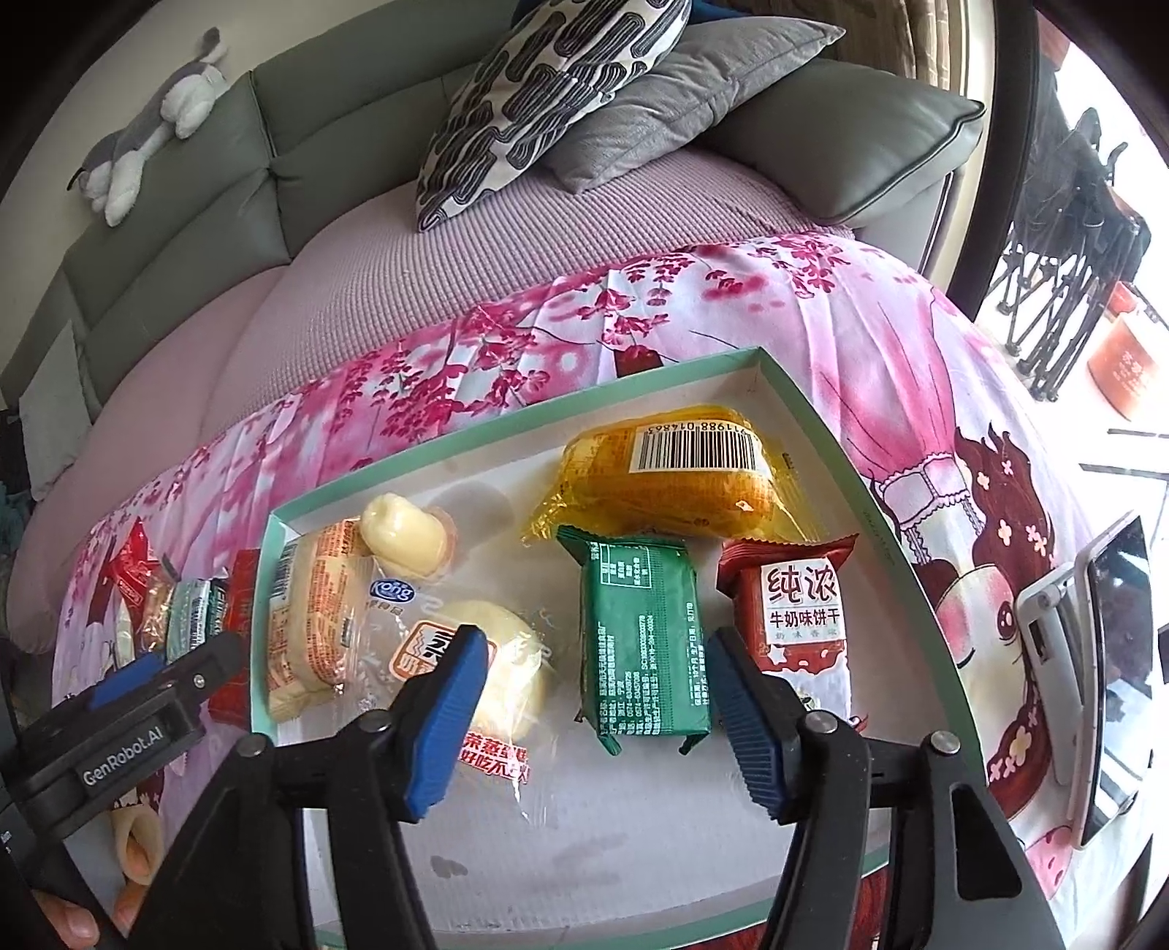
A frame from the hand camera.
- Sweeping a vertical line from the image's left edge toward its right, would it reach the red biscuit packet at [229, 707] before the green packet at [643, 661]?
A. yes B. no
- A.
- After a horizontal flip of the picture, would the yellow packet at [695, 470] sit further to the right or left than the red biscuit packet at [229, 707]?
A. right B. left
- B.
